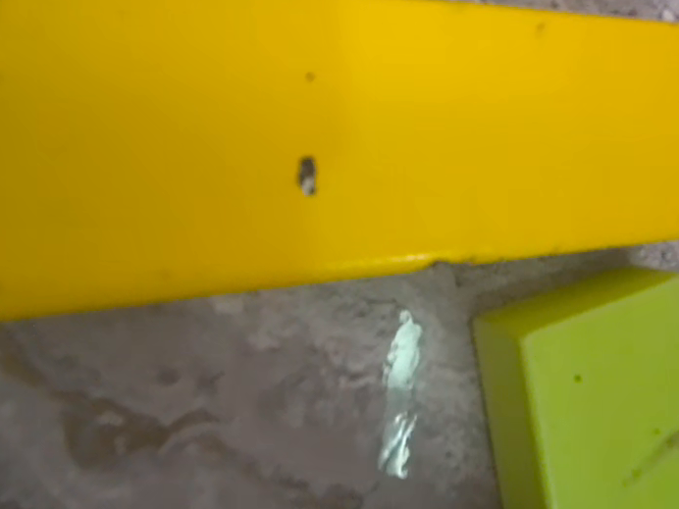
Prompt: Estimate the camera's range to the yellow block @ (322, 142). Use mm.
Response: about 71mm

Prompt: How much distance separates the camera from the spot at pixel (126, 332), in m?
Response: about 0.083m

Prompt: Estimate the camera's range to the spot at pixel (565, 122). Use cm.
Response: about 8.0cm

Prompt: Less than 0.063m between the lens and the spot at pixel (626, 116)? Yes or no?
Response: no

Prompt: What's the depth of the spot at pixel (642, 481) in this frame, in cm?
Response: about 8.7cm

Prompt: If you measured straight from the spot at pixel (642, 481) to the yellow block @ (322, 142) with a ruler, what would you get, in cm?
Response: about 6.2cm

